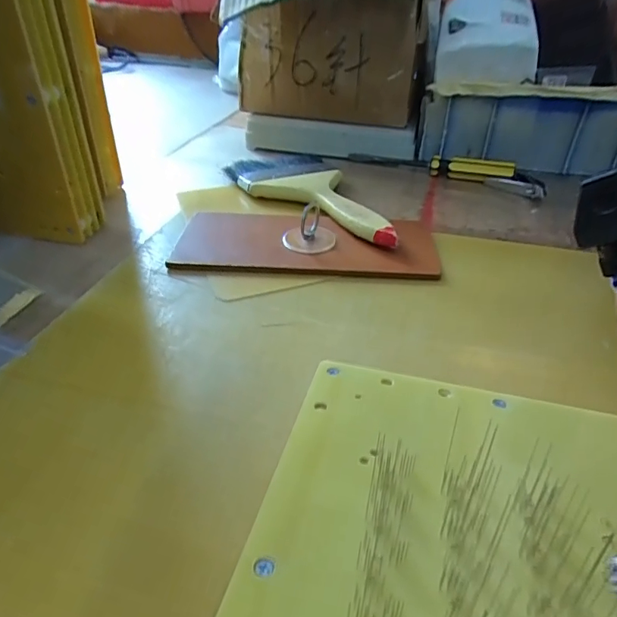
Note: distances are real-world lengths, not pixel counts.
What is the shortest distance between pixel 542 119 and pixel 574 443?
398 millimetres

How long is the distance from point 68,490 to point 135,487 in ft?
0.087

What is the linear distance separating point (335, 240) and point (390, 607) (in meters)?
0.269

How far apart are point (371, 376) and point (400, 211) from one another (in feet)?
0.867

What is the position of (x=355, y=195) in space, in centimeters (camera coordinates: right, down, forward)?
(4.6, -11.1, 46.5)

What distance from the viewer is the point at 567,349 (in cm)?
27.4

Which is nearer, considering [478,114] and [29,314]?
[29,314]

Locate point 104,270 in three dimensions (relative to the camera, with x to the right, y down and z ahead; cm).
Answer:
(-14.6, -2.7, 33.9)

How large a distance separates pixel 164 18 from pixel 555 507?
3.456 feet

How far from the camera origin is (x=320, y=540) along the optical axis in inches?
5.40

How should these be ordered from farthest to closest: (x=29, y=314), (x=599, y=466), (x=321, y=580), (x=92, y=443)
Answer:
(x=29, y=314) > (x=92, y=443) > (x=599, y=466) > (x=321, y=580)

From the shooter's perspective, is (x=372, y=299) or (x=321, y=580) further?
(x=372, y=299)

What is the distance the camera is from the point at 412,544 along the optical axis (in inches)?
5.35

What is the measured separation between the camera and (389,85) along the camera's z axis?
1.634 feet

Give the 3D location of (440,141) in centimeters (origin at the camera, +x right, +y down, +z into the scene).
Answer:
(13.9, -17.5, 49.7)

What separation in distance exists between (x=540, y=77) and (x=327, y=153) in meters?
0.216

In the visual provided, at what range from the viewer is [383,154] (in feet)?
1.666

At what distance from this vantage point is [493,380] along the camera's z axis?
0.843 feet

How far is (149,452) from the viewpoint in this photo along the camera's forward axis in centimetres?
21.3

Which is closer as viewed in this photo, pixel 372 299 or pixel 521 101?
pixel 372 299

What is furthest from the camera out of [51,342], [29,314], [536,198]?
[536,198]

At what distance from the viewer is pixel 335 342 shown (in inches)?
10.99

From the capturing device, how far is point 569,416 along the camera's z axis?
0.188 metres
